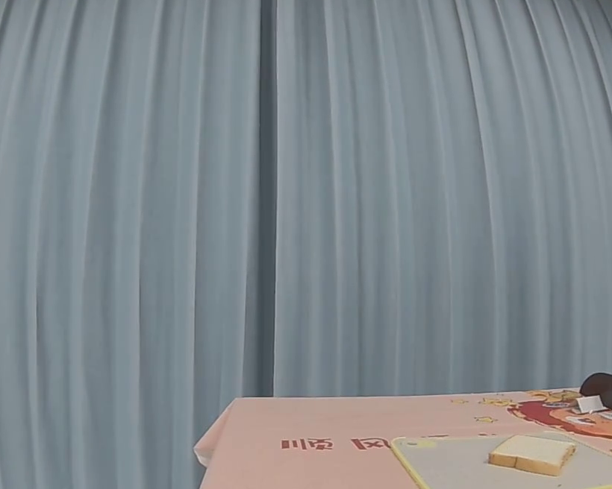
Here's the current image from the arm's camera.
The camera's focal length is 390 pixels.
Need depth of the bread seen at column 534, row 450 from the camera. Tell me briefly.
36 cm, roughly.

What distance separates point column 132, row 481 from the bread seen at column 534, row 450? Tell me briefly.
roughly 129 cm

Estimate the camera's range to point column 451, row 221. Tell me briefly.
It's roughly 142 cm from the lens.

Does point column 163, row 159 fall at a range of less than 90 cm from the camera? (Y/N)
N

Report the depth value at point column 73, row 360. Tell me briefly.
It's roughly 117 cm from the lens.

